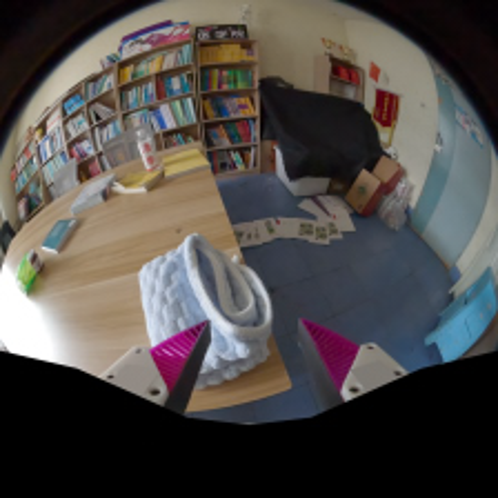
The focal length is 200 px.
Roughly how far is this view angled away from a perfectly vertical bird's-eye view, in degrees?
43°.
